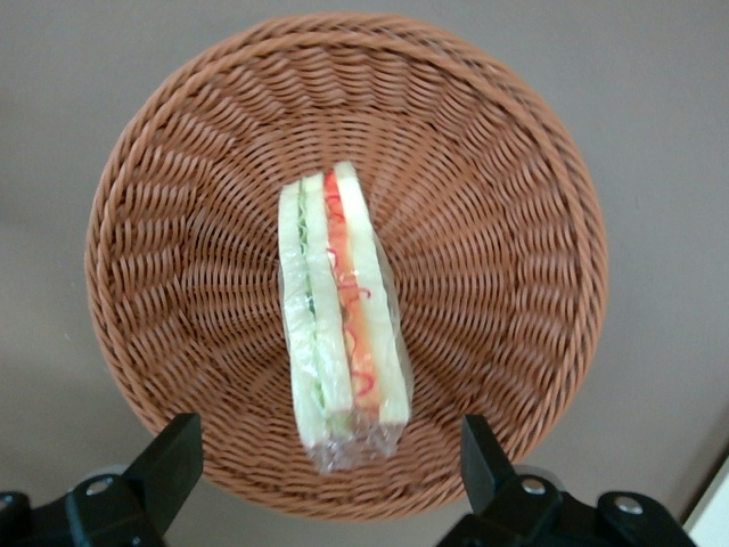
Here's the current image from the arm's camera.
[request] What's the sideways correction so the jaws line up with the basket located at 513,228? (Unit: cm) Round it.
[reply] 11 centimeters to the right
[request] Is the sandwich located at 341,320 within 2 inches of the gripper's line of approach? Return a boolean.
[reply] True
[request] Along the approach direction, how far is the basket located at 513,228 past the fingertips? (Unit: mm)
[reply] About 128 millimeters
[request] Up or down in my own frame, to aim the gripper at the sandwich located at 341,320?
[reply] Up
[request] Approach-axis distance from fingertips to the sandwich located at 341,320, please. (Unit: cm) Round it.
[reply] About 5 centimeters
